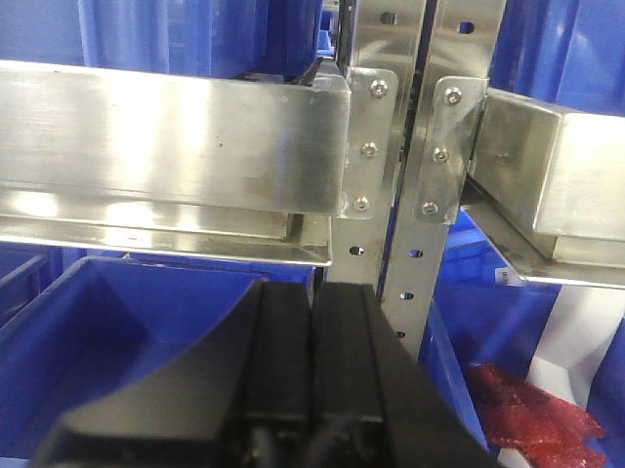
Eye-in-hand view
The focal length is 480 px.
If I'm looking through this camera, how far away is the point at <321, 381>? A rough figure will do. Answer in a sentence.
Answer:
The point at <321, 381> lies at roughly 3 inches from the camera.
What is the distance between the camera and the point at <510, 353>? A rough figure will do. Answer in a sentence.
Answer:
Seen from the camera, the point at <510, 353> lies at a depth of 38 inches.
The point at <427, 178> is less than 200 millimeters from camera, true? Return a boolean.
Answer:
False
